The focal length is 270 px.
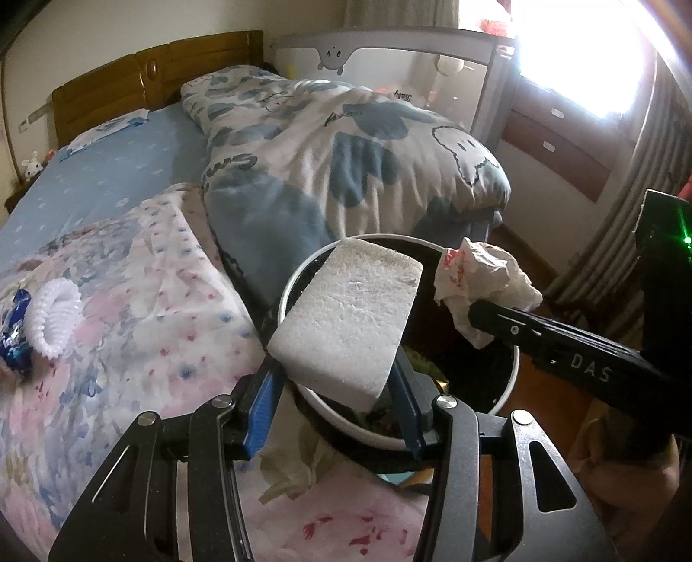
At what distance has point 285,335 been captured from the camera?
0.333 ft

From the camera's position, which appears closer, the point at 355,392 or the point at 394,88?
the point at 355,392

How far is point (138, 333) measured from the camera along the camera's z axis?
0.594ft

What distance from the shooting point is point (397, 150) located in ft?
1.201

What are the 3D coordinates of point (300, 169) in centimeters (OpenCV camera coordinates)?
(-4.4, -15.7, 34.1)

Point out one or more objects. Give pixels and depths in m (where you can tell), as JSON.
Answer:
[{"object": "crumpled tissue", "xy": [477, 279], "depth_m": 0.142}, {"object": "round trash bin", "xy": [512, 375], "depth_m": 0.161}, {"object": "white foam block", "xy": [350, 320], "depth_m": 0.106}, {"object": "rolled blue-and-white quilt", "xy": [346, 146], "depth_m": 0.374}, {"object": "floral blanket", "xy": [142, 310], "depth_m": 0.197}, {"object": "blue wrapper", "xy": [15, 333]}]

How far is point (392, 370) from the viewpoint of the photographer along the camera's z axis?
0.314ft

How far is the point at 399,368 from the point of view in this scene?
0.304ft

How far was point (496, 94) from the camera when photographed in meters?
0.490

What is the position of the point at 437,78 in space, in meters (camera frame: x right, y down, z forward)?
(0.339, -0.667, 0.629)

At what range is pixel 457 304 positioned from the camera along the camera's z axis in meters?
0.156

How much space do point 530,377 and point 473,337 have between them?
1042 mm

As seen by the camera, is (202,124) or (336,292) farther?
(202,124)

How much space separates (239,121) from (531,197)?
4.693ft

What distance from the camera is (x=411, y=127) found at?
418mm

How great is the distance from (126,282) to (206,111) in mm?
920

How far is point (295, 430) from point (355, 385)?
86 mm

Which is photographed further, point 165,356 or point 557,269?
point 557,269
